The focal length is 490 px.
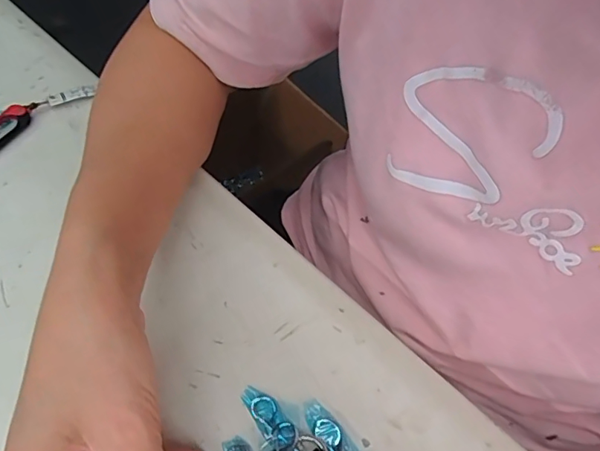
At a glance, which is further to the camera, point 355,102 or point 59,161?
point 59,161

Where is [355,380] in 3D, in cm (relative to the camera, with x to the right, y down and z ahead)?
(3.1, 8.8, 28.2)

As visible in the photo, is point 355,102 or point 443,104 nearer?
point 443,104

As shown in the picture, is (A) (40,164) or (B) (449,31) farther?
(A) (40,164)

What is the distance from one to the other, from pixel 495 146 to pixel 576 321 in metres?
0.10

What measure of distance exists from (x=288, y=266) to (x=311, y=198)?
187mm

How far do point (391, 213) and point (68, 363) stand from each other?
0.19 meters

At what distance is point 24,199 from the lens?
32.7cm

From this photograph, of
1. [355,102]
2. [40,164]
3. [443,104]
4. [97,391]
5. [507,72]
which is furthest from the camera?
[40,164]

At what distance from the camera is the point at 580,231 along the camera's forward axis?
0.25 metres

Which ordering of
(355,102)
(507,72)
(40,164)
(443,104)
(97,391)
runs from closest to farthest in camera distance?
1. (97,391)
2. (507,72)
3. (443,104)
4. (355,102)
5. (40,164)

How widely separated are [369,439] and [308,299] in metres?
0.08

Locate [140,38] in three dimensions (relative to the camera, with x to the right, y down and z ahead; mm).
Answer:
(-106, -124, 321)

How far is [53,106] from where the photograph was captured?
0.36 metres

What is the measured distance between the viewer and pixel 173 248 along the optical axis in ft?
1.03

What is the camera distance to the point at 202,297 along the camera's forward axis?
0.30m

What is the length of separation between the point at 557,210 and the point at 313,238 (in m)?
0.25

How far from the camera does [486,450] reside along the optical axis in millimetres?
268

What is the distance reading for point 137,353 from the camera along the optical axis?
0.20m

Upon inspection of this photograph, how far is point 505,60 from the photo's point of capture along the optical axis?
0.23 m

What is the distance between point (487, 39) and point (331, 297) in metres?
0.16

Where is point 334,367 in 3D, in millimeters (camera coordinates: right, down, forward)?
(20, 82, 285)

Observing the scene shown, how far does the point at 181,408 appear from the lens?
10.49 inches
